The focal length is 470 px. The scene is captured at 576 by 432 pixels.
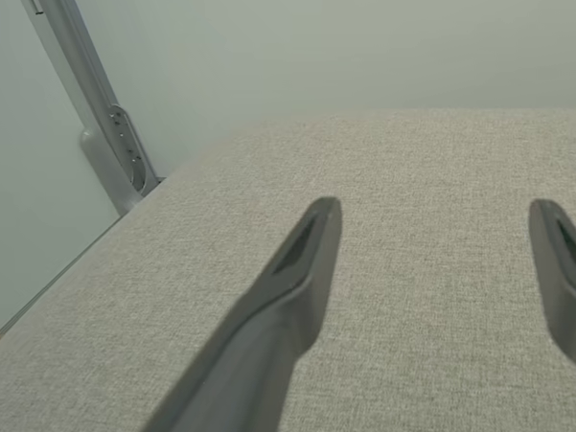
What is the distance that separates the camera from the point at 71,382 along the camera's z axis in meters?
0.27

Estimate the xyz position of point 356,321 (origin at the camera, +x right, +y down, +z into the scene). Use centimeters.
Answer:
(3.4, 5.3, 23.7)

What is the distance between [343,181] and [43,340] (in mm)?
202

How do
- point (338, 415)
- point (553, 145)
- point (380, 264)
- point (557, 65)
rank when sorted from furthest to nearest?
point (557, 65)
point (553, 145)
point (380, 264)
point (338, 415)

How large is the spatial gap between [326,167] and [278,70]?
1.544ft

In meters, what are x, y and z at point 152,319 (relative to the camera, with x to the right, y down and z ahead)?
(-0.072, 0.057, 0.289)

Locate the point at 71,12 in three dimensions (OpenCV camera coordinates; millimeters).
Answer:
(-348, -335, 854)

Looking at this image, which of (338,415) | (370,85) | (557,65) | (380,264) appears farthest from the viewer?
(370,85)

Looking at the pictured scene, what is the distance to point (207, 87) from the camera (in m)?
0.87

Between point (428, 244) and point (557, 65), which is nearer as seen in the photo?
point (428, 244)

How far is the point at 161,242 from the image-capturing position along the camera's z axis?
35.3cm

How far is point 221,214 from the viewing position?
1.173ft

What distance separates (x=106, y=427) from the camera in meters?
0.24

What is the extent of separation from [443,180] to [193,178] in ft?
0.71

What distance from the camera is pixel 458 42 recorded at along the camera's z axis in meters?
0.65

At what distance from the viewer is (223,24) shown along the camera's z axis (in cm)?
78.0

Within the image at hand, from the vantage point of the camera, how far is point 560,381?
17.9 centimetres

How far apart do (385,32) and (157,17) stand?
0.38m

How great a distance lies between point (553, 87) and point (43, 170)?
0.78 meters

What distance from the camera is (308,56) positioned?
29.82 inches

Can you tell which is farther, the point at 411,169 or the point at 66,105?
the point at 66,105

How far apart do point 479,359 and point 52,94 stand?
2.571ft

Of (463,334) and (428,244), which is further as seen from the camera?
(428,244)
